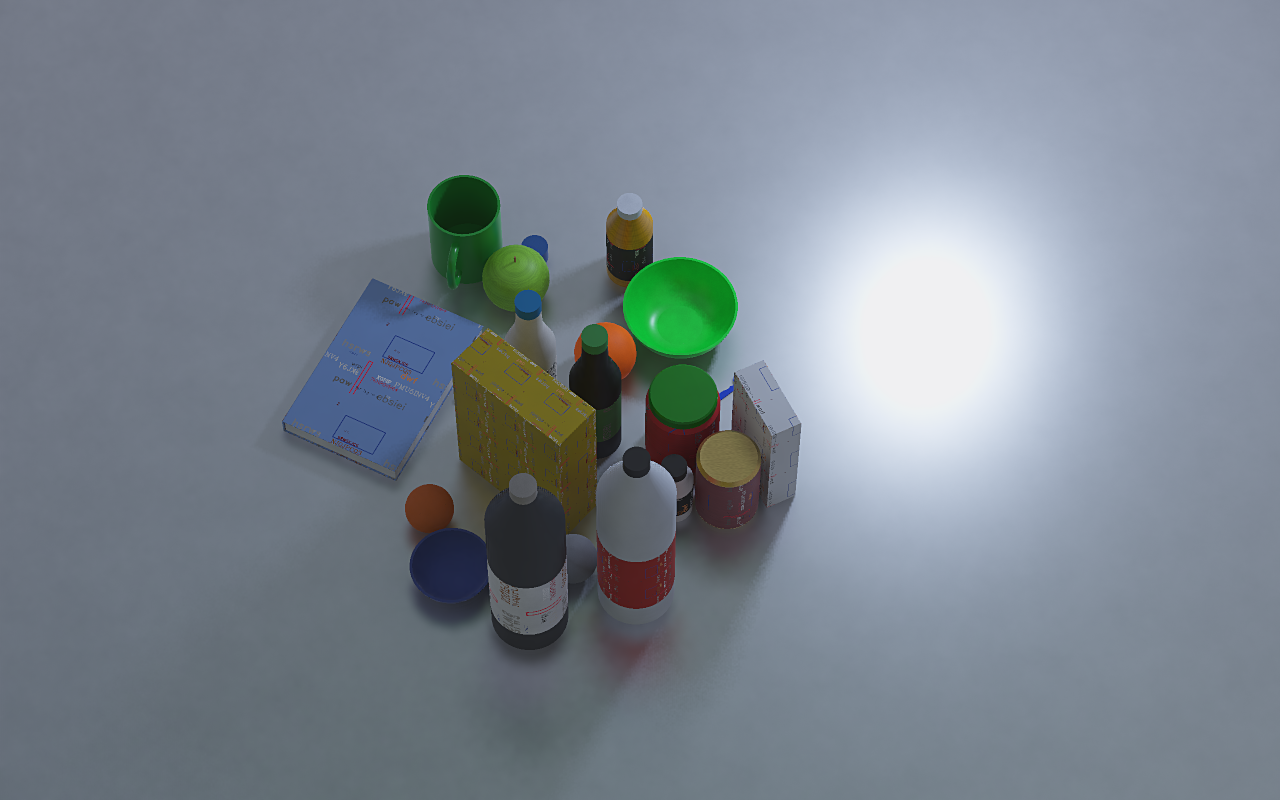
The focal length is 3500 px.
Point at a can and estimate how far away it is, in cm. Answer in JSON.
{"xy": [727, 479], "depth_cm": 395.8}
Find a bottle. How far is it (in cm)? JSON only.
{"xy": [527, 564], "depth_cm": 378.9}
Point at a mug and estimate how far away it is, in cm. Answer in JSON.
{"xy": [463, 228], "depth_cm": 425.0}
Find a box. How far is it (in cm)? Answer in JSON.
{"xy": [524, 425], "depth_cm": 387.8}
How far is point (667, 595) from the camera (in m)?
3.966
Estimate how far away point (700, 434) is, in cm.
400.6
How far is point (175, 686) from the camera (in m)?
3.949
